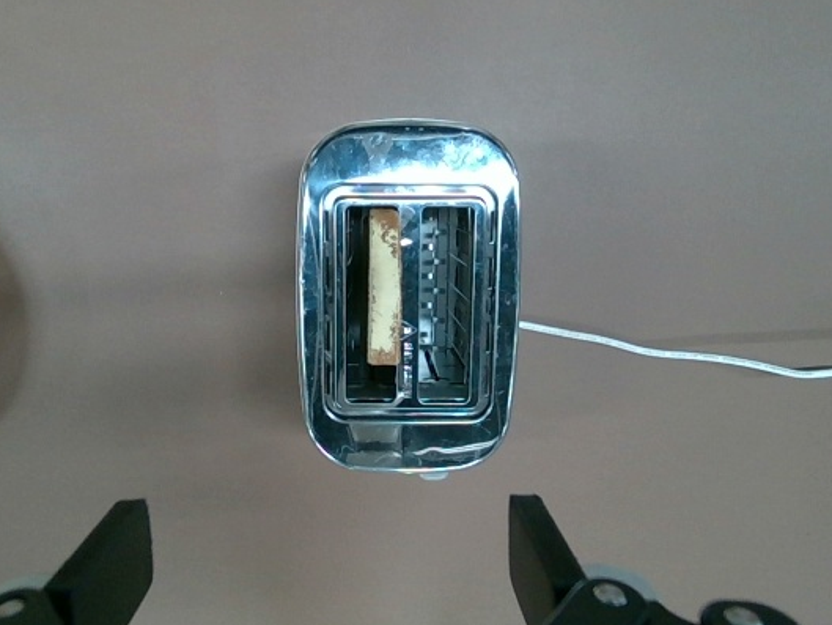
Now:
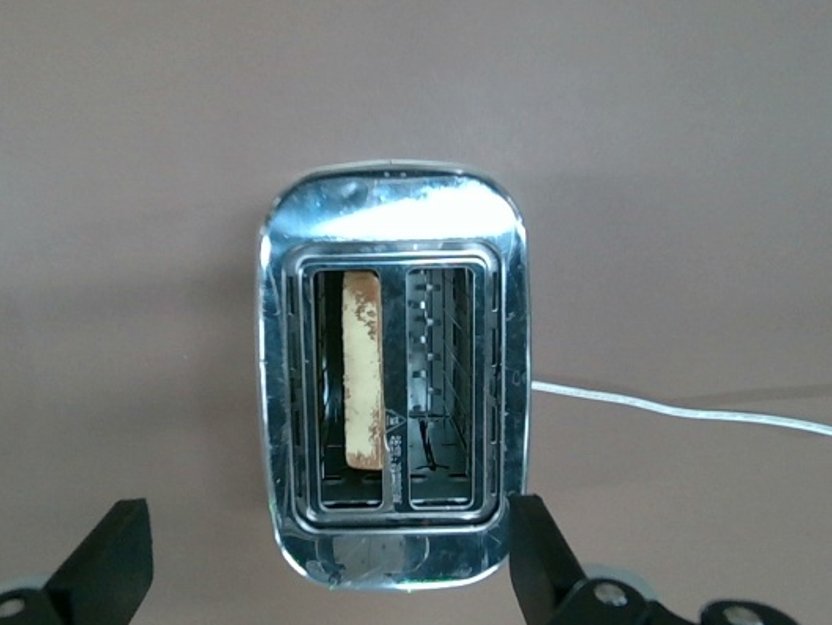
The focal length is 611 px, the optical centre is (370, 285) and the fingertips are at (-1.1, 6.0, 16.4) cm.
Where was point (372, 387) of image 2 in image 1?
[394, 295]
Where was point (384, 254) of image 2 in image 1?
[403, 194]
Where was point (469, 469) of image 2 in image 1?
[467, 377]
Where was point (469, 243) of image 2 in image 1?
[472, 186]
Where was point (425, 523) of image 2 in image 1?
[430, 416]
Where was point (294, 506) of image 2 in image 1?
[324, 399]
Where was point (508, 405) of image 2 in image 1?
[500, 320]
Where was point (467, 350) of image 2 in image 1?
[468, 278]
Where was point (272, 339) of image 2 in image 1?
[310, 261]
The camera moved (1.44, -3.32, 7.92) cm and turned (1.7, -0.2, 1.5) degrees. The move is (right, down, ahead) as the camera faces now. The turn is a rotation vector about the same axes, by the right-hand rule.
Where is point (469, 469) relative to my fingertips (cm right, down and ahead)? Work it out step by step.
Same point in image 1: (467, 377)
Lens distortion: small
With the camera's turn undone = (467, 377) rotated by (-1.7, 0.2, -1.5) degrees = (472, 393)
Parallax in y = 393 - 469 = -76 px
Pixels from centre = 393 - 285 = 108 px
Depth = (focal length * move down - pixels from centre * move ahead) / parallax = (611 * (-3.32) - 108 * 7.92) / (-76) = (-2028.52 - 855.36) / (-76) = -2883.88 / (-76) = 37.9 cm
Right of the camera = (x - centre x) * depth / focal length = (469 - 370) * 37.9 / 611 = 6.1 cm
Down from the camera = (y - centre y) * depth / focal length = (469 - 285) * 37.9 / 611 = 11.4 cm
Offset = (right, down, depth) - fingertips = (6.1, 11.4, 37.9) - (-1.1, 6.0, 16.4) = (7.2, 5.4, 21.5) cm
Between the fingers? no
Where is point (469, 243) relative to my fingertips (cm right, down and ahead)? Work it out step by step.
Same point in image 1: (472, 186)
Lens distortion: small
With the camera's turn undone = (472, 186) rotated by (-1.7, 0.2, -1.5) degrees = (471, 202)
Parallax in y = 202 - 243 = -41 px
Pixels from centre = 202 - 285 = -83 px
Depth = (focal length * move down - pixels from centre * move ahead) / parallax = (611 * (-3.32) - (-83) * 7.92) / (-41) = (-2028.52 - (-657.36)) / (-41) = -1371.16 / (-41) = 33.4 cm
Right of the camera = (x - centre x) * depth / focal length = (469 - 370) * 33.4 / 611 = 5.4 cm
Down from the camera = (y - centre y) * depth / focal length = (243 - 285) * 33.4 / 611 = -2.3 cm
Offset = (right, down, depth) - fingertips = (5.4, -2.3, 33.4) - (-1.1, 6.0, 16.4) = (6.5, -8.3, 17.0) cm
Between the fingers? no
